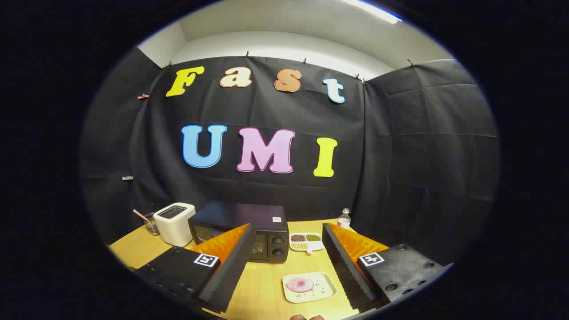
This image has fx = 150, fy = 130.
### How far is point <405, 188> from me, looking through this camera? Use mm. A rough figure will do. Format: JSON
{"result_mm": 722}

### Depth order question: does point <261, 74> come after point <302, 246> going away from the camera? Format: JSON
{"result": true}

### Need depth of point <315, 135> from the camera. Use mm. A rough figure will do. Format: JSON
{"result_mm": 990}

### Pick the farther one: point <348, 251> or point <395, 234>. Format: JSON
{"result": "point <395, 234>"}

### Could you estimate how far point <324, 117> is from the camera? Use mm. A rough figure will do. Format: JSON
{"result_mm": 1003}

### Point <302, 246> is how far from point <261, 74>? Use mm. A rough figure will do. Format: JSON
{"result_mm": 1263}

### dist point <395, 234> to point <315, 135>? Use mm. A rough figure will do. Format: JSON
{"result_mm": 1007}

